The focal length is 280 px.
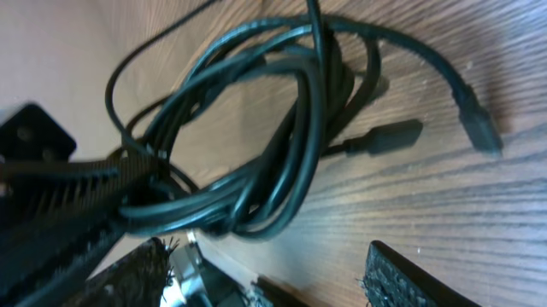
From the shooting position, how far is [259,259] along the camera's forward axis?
45.5 cm

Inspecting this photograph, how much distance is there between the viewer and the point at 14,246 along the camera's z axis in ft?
0.308

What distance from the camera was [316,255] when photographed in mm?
303

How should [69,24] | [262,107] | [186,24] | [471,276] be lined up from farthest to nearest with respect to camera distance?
1. [69,24]
2. [186,24]
3. [262,107]
4. [471,276]

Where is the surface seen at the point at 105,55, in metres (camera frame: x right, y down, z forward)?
(-0.475, -0.276, 0.788)

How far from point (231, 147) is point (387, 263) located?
321 mm

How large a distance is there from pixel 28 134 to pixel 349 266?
26.9cm

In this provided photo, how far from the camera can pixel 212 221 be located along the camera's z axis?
10.0cm

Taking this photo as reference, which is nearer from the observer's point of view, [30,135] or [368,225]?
[30,135]

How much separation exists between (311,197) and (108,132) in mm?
710

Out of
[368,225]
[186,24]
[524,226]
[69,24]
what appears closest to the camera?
[524,226]

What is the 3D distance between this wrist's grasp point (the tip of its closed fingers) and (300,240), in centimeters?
23.7

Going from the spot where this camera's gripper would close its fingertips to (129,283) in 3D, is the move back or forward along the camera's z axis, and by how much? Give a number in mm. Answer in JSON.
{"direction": "back", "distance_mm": 29}

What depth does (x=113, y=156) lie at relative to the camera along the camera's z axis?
0.132m

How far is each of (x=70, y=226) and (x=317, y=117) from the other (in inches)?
3.94

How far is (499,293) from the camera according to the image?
0.157 m

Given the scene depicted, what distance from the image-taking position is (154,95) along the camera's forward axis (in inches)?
24.76

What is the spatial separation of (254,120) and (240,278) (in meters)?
0.423

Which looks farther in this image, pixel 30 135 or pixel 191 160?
pixel 191 160

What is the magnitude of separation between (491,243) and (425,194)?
0.041 m

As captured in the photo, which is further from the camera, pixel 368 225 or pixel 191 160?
pixel 191 160

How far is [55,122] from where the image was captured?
0.601 ft

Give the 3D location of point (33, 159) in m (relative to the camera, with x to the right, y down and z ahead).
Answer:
(-0.144, 0.004, 0.166)

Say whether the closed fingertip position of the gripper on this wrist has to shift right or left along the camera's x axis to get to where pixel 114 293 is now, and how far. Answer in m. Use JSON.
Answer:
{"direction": "left", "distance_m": 0.034}

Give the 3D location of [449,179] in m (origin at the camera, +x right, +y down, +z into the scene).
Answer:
(0.101, 0.016, 0.157)

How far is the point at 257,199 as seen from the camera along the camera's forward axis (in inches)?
3.68

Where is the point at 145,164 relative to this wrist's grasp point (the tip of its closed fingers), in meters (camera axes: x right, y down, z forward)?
(-0.056, -0.029, 0.030)
